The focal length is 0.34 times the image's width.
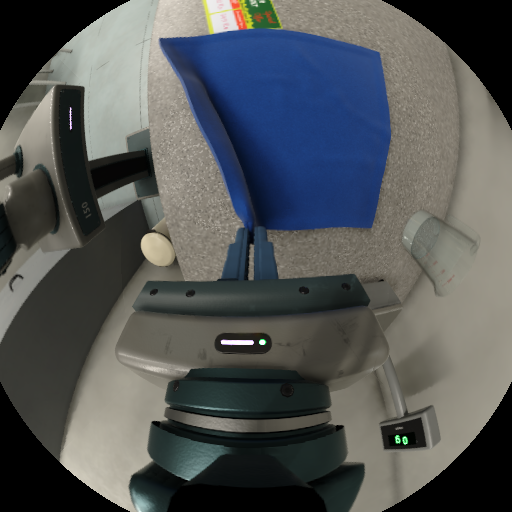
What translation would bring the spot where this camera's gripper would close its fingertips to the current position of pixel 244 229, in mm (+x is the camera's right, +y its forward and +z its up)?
(-7, -10, 5)

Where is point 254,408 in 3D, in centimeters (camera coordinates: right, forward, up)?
(0.0, 2.9, -3.5)

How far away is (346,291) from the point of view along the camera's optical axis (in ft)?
0.22

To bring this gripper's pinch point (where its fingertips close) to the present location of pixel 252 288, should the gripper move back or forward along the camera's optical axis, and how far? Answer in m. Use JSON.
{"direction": "back", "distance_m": 0.089}

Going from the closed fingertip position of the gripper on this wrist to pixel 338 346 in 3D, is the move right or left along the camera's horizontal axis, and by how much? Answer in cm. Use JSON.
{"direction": "right", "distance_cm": 3.1}

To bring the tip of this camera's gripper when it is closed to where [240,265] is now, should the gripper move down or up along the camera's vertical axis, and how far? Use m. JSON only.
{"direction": "down", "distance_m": 0.025}

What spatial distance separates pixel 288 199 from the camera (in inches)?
9.21

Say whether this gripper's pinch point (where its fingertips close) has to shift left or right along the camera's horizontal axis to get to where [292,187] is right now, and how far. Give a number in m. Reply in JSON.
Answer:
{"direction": "right", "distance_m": 0.055}

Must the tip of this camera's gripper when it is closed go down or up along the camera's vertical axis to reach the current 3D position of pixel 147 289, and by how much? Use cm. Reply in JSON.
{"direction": "down", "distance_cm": 3.6}

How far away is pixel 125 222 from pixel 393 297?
139.6 cm

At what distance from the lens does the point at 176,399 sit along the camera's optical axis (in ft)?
0.11

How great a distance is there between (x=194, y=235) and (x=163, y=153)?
0.14 m

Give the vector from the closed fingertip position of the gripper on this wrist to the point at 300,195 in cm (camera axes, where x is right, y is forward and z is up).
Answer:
(6.7, 6.7, 6.8)

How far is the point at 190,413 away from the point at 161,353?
0.03 m

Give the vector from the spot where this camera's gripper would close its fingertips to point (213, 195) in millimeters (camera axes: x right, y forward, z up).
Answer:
(-58, 71, 69)

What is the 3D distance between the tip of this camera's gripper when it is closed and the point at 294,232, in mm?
126

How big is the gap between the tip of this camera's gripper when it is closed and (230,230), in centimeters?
11.2

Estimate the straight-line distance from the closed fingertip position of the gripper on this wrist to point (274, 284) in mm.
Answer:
94

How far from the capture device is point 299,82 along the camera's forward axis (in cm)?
13.4

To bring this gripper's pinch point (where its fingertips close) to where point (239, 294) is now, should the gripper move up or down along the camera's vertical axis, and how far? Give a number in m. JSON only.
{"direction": "down", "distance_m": 0.035}
